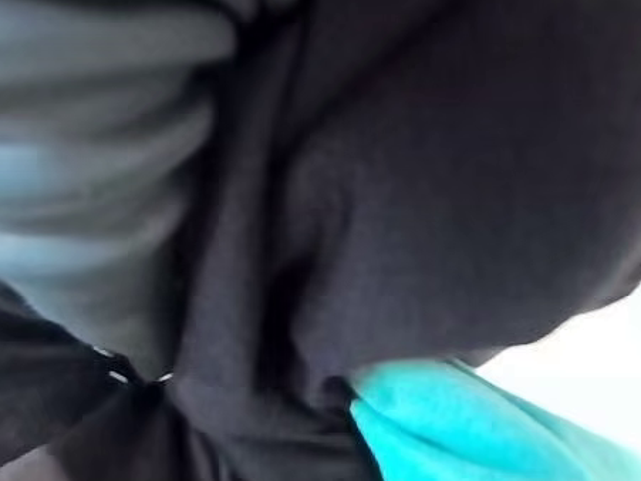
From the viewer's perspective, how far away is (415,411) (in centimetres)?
8.2

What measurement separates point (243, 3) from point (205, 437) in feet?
0.25

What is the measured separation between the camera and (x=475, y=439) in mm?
82

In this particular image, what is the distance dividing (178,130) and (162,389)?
5.8 cm

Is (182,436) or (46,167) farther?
(182,436)

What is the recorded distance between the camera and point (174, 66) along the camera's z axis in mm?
59

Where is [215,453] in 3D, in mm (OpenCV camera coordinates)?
(-21, 43, 86)

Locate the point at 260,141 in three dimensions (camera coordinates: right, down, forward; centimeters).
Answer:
(-0.9, -1.4, 6.7)

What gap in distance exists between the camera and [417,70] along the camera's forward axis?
0.07m

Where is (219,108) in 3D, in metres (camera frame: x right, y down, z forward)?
(-0.015, -0.019, 0.067)

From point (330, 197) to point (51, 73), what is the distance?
0.125 feet

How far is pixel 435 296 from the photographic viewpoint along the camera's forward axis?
0.07 m

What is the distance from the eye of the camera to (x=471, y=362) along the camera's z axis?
7.9cm

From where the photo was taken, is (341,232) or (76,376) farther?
(76,376)

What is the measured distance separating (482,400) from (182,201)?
0.07m

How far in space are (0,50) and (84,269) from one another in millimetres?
31

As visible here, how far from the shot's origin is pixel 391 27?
0.224 ft

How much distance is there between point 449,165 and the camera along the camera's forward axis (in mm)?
68

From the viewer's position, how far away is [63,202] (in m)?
0.06

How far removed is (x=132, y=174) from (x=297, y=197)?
2.4 centimetres
